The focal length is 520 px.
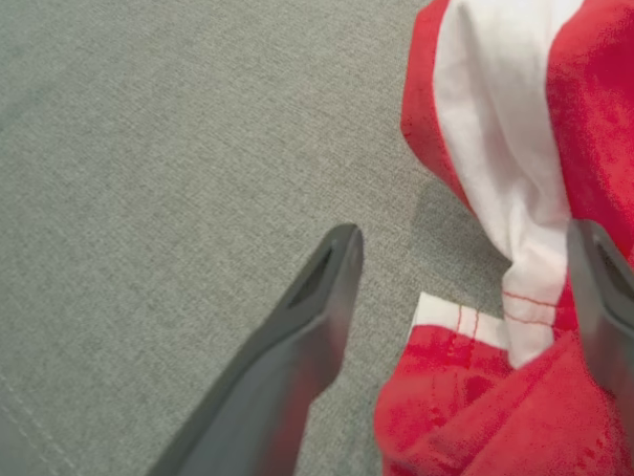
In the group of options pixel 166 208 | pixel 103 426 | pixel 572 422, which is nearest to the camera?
pixel 572 422

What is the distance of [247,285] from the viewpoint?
17.4cm

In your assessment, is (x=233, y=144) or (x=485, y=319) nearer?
(x=485, y=319)

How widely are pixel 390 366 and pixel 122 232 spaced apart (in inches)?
4.32

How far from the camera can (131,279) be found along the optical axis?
0.190m

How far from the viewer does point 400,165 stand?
182 millimetres

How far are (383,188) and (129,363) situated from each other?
0.094 metres

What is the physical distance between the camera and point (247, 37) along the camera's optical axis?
24.9 cm

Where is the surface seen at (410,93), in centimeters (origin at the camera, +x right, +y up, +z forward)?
(2.3, 3.6, 12.8)

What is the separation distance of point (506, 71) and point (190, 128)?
0.148 metres

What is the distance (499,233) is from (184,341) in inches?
3.98

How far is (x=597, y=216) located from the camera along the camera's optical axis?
0.105 meters

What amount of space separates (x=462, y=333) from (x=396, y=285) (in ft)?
0.091

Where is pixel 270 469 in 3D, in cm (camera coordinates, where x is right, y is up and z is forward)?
(-0.5, -2.9, 7.0)

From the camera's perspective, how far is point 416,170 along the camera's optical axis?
0.179 meters

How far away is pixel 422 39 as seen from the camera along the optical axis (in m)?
0.124

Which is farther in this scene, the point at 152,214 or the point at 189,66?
the point at 189,66

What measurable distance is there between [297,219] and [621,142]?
0.109 metres

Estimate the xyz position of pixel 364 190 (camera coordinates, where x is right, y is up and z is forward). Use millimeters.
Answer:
(16, 16, 180)

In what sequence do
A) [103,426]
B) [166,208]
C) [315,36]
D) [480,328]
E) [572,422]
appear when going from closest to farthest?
[572,422]
[480,328]
[103,426]
[166,208]
[315,36]

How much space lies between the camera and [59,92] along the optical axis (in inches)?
10.09

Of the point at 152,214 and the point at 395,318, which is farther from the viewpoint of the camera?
the point at 152,214

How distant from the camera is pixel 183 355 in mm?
170
